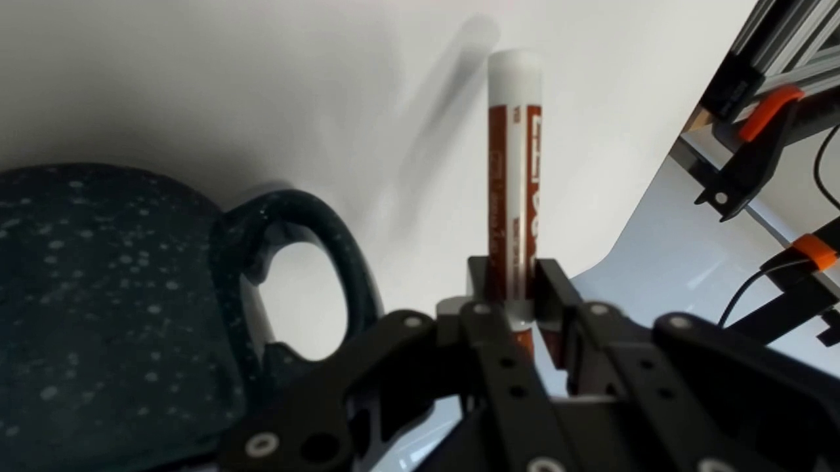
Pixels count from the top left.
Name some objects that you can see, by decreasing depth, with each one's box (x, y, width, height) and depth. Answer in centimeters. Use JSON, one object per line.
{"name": "black and orange clamp", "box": [726, 218, 114, 129], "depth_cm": 37.0}
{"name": "black and orange clamp", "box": [695, 85, 109, 137], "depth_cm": 32.7}
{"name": "dark green speckled mug", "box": [0, 164, 379, 308], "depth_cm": 10.3}

